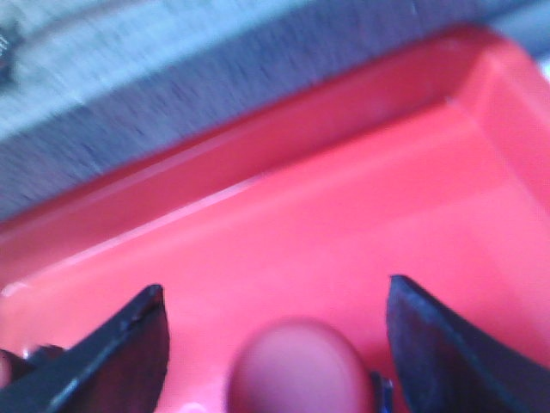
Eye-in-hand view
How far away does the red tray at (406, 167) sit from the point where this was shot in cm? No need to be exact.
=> 21 cm
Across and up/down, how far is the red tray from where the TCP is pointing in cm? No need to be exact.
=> Right by 6 cm and up by 1 cm
